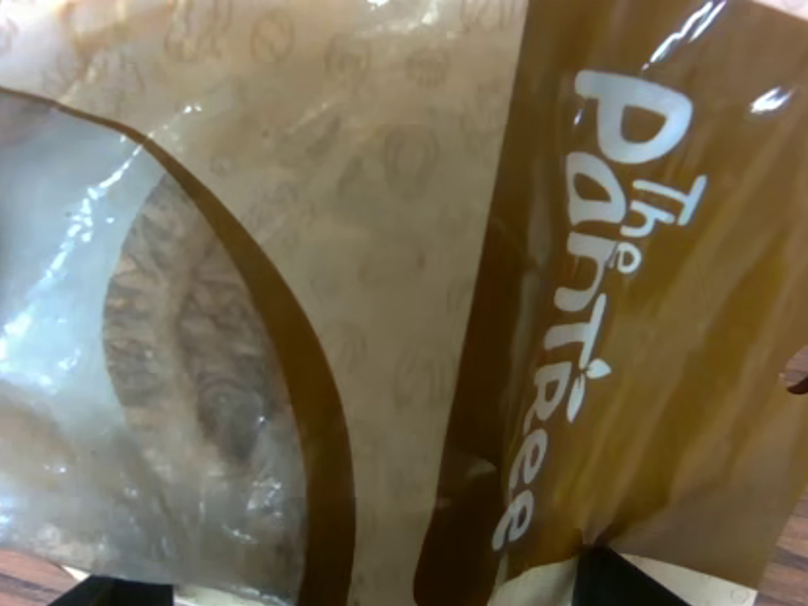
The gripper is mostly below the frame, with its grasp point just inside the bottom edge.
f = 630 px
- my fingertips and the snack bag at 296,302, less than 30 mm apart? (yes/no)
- no
